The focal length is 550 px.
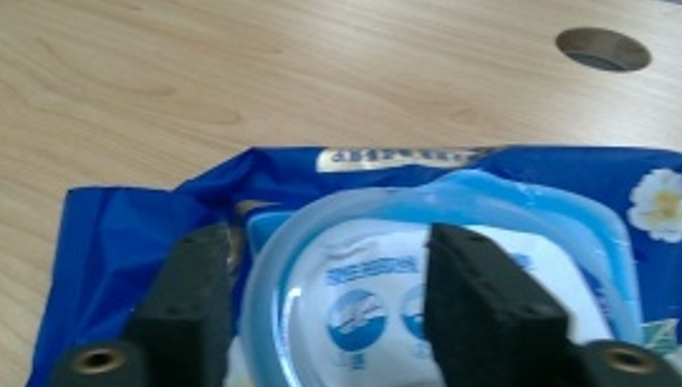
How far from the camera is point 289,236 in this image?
5.32 inches

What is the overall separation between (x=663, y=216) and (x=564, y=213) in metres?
0.031

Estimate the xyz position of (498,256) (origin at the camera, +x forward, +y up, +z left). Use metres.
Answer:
(0.087, -0.010, -0.024)

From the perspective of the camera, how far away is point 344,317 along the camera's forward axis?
0.122 meters

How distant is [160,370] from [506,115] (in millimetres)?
237

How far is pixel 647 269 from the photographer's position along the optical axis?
157 mm

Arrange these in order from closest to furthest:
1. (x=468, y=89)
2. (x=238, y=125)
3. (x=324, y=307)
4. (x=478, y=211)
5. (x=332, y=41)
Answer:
(x=324, y=307), (x=478, y=211), (x=238, y=125), (x=468, y=89), (x=332, y=41)

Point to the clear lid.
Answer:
[357, 312]

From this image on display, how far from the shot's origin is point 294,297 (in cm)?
12.5

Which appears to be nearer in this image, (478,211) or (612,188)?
(478,211)

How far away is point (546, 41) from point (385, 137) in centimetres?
13.5

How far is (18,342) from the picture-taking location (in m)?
0.163

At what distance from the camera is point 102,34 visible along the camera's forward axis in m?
0.306

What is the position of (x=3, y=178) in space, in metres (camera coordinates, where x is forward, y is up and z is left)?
(0.216, 0.007, 0.141)

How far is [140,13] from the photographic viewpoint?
32.7cm

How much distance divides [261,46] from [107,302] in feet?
0.650

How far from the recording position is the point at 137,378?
0.060m

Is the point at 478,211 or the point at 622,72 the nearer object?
the point at 478,211
